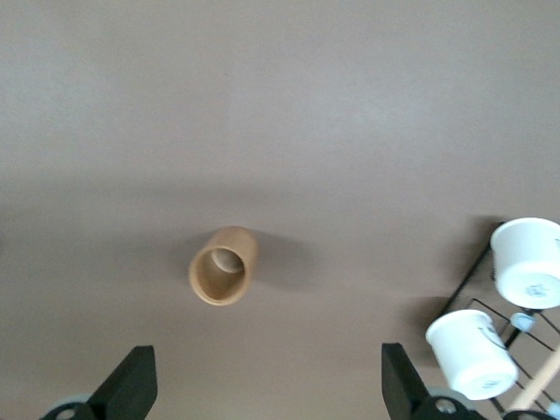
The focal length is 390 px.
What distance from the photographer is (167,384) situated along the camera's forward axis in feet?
2.255

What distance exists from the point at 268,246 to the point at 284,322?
13.5 cm

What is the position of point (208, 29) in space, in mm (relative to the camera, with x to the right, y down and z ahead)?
(-105, -266, 565)

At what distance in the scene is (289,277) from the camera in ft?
2.079

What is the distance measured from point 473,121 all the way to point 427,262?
0.756 ft

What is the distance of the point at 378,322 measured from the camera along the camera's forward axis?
2.097 ft

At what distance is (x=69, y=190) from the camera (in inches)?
24.68

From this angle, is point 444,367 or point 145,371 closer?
point 145,371

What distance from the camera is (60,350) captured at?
0.687m

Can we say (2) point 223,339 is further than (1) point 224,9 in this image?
Yes

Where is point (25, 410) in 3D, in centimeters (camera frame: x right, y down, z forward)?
(-46.4, 36.6, 71.6)

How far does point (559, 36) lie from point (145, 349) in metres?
0.673

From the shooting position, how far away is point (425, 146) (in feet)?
1.900

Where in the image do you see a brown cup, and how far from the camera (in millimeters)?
(221,266), 600 millimeters

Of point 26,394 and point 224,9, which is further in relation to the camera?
point 26,394

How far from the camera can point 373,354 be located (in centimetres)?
65.1

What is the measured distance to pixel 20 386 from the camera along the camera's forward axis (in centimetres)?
70.6

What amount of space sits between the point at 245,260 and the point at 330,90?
28.0 centimetres
